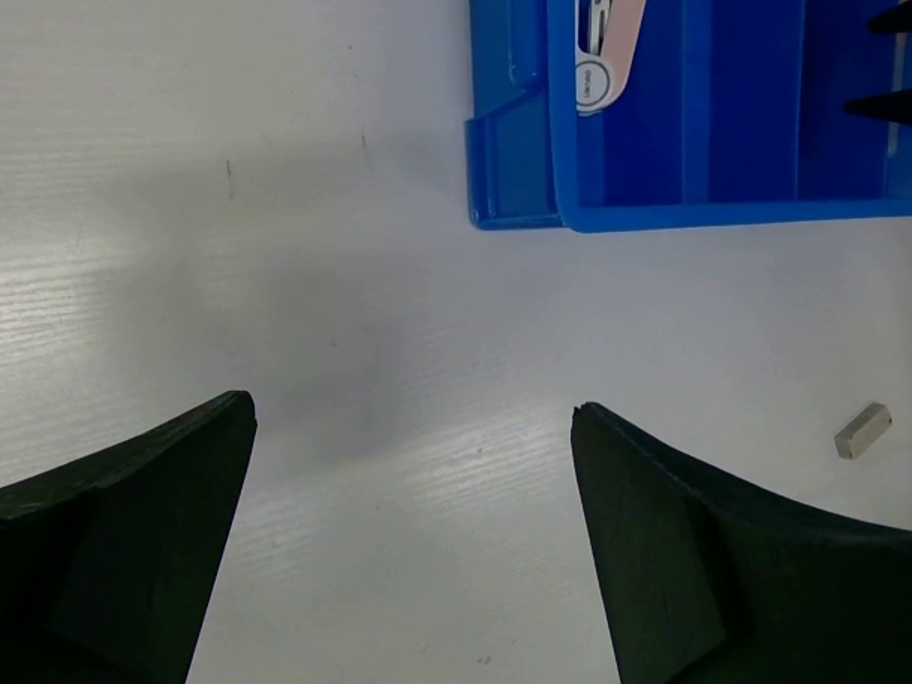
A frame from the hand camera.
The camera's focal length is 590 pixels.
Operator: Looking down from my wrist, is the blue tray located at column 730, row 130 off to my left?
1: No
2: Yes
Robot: 1: No
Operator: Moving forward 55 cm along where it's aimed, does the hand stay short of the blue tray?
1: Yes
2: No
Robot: 2: No
